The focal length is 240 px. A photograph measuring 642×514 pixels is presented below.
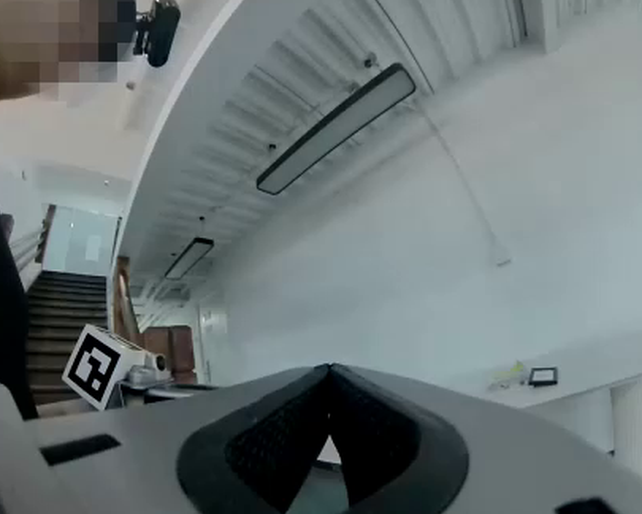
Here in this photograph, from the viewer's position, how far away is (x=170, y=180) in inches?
60.60

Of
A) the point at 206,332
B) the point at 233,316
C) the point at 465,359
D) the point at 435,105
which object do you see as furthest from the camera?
the point at 206,332

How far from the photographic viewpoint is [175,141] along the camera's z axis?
125.2 cm

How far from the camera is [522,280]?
1.039 metres

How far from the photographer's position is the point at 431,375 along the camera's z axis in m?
1.303

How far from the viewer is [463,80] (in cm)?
131.1

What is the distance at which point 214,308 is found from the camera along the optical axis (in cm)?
332.8

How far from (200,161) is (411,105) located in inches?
66.63

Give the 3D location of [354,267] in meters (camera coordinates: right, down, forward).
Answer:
(0.251, 0.078, 1.793)

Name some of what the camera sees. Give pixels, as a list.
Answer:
- staircase [64, 313]

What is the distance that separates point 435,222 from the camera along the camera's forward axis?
1412 millimetres

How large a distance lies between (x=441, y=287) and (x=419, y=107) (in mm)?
1330

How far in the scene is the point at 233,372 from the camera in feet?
9.259

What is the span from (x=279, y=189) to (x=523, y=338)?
1.803 metres

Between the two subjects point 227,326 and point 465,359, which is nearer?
point 465,359

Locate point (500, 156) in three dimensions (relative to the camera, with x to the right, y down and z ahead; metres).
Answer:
(1.066, -0.604, 1.156)

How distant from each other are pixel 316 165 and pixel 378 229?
2.832 ft

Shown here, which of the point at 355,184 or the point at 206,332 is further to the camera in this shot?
the point at 206,332
